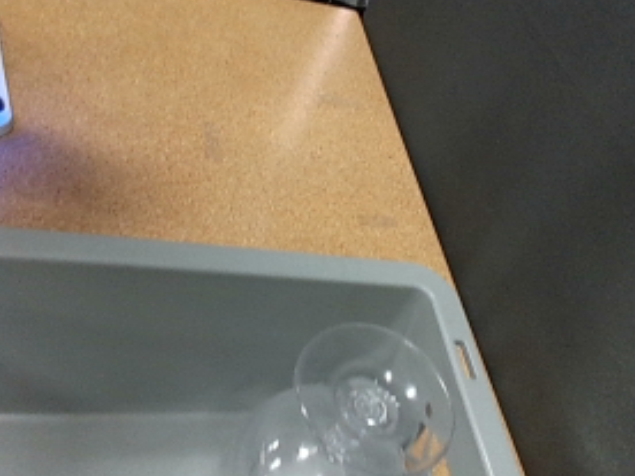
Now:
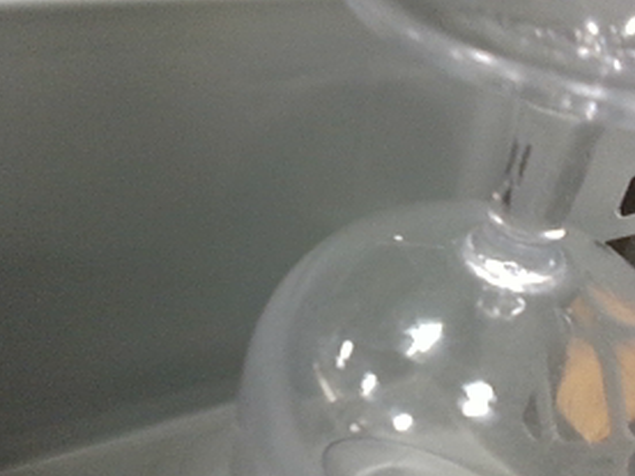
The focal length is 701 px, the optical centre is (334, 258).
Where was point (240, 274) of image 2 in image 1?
[252, 364]
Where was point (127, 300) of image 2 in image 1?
[198, 364]
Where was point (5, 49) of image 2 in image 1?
[186, 282]
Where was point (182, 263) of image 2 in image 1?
[227, 356]
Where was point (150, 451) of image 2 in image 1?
[184, 425]
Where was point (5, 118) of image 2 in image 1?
[176, 300]
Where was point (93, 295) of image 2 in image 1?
[184, 359]
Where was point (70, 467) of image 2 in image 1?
[147, 421]
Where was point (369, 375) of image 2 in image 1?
[279, 459]
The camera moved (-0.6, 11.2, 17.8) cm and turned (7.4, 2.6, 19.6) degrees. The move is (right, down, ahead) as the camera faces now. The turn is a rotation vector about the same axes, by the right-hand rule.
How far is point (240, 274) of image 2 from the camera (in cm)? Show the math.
In image 1: (252, 364)
Lens distortion: small
Without the rotation = (252, 364) rotated by (-7.4, -2.6, -19.6) degrees = (275, 486)
Disparity in y = 486 - 274 = 212 px
Pixels from centre = 486 - 258 = 228 px
Depth = (focal length × move down - pixels from centre × move ahead) / disparity = (701 × 11.2 - 228 × 17.8) / 212 = (7851.2 - 4058.4) / 212 = 3792.8 / 212 = 17.9 cm
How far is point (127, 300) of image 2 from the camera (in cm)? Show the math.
In image 1: (198, 364)
Lens distortion: small
Without the rotation = (198, 364) rotated by (-7.4, -2.6, -19.6) degrees = (221, 506)
Disparity in y = 506 - 300 = 206 px
Pixels from centre = 506 - 258 = 248 px
Depth = (focal length × move down - pixels from centre × move ahead) / disparity = (701 × 11.2 - 248 × 17.8) / 206 = (7851.2 - 4414.4) / 206 = 3436.8 / 206 = 16.7 cm
